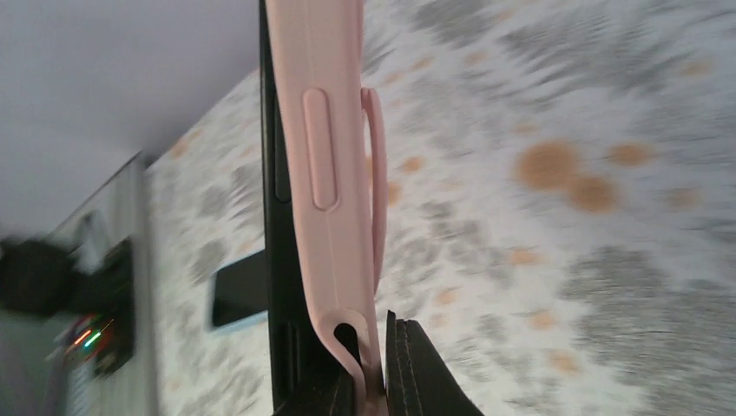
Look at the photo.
- I need to know if the point at 430,58 is closer than 300 mm to the camera. Reply YES or NO.
- NO
- How far from the camera would you say the point at 564,117 is? No need to be exact.
- It's about 305 mm away.
- which of the point at 221,277 and the point at 507,184 does the camera see from farther away
- That's the point at 221,277.
- Along the viewing direction, how far away is the point at 397,74? No need to be exact.
- Somewhere near 434 mm.
- I want to know how far the point at 106,202 is from the camera. No need to be exact.
- It's roughly 672 mm from the lens.
- Range to the point at 517,192? No need to be exact.
- Its depth is about 297 mm.
- What's the spatial distance between the point at 221,277 and the point at 106,202? No need to be exact.
- Best guess: 415 mm.
